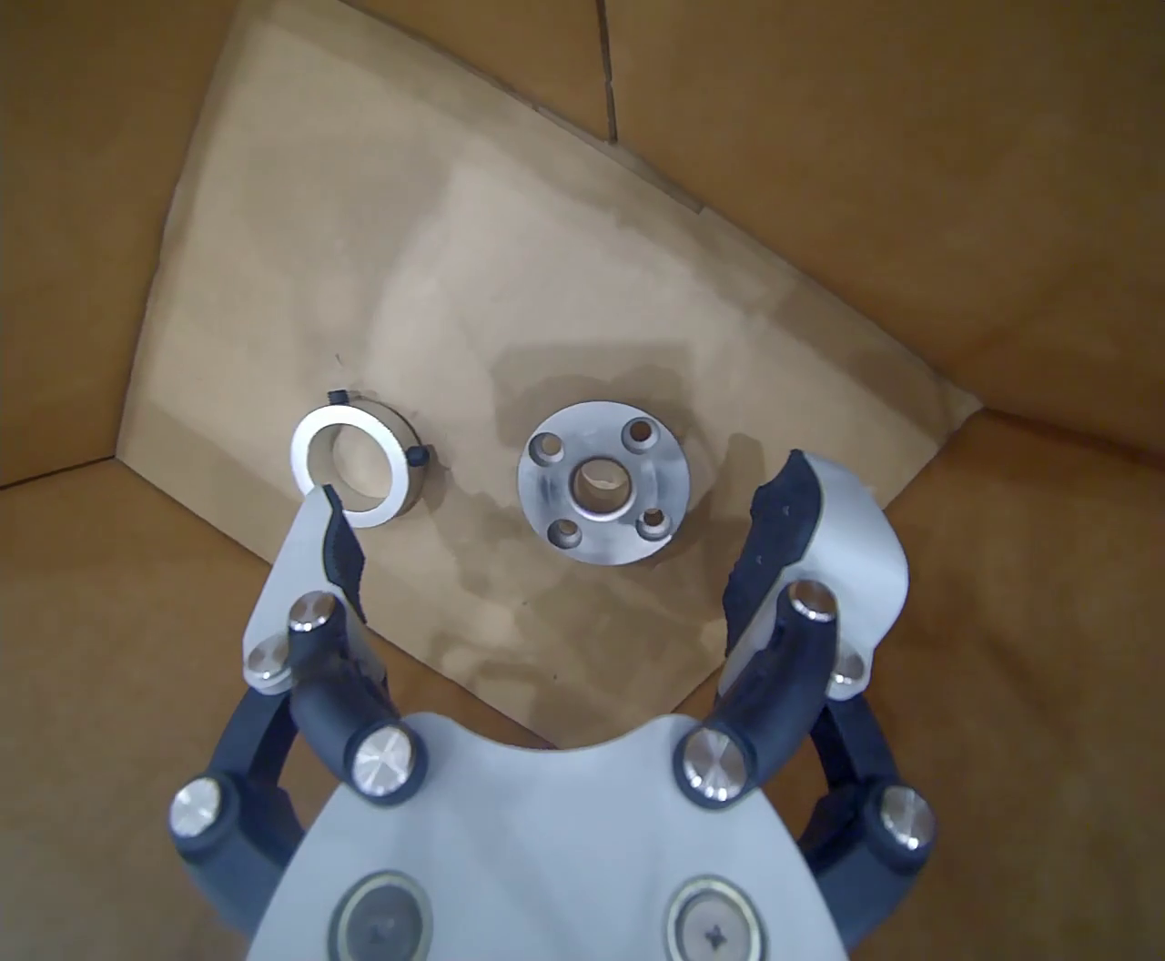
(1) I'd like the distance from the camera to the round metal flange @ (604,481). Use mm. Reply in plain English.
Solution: The picture puts the round metal flange @ (604,481) at a depth of 157 mm.
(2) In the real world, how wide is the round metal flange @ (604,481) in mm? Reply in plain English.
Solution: A grasp on the round metal flange @ (604,481) requires a jaw opening of about 56 mm.
